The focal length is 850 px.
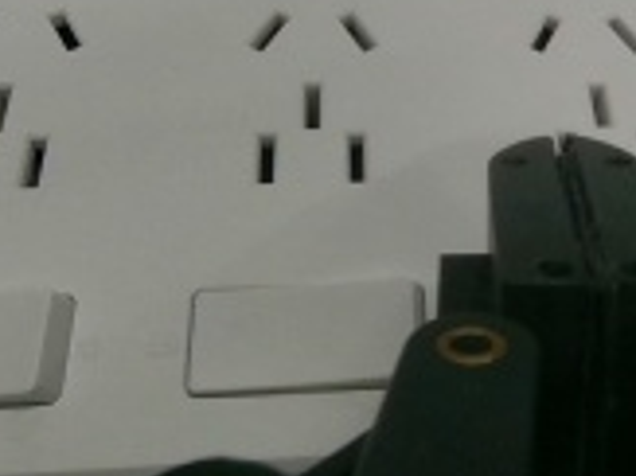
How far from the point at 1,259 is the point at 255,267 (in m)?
0.03

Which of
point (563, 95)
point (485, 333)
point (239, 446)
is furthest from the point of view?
point (563, 95)

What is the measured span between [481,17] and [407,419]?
87 millimetres

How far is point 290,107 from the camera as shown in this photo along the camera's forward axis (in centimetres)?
12.7

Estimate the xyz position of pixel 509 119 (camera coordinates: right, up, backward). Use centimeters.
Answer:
(2.9, 1.8, -12.5)

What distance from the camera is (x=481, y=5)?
13.5 cm

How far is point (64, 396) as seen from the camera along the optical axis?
110 mm

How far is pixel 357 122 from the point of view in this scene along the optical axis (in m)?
0.13

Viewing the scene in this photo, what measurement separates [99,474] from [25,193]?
4.0cm

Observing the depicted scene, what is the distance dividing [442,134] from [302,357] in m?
0.04

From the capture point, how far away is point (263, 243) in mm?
118

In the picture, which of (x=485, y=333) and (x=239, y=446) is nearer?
(x=485, y=333)

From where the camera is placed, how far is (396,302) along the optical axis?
0.365 ft

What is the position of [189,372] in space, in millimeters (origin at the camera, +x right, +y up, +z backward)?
(-15, -16, -110)

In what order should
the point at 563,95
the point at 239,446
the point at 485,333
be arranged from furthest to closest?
the point at 563,95, the point at 239,446, the point at 485,333

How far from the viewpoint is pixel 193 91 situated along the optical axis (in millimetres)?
129

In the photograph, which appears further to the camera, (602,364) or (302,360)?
(302,360)

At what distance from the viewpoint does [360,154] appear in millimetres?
126

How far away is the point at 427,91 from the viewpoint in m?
0.13

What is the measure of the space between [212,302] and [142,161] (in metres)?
0.02

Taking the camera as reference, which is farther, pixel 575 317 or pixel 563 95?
pixel 563 95

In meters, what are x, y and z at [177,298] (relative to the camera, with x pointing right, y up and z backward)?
(-0.017, -0.008, -0.115)
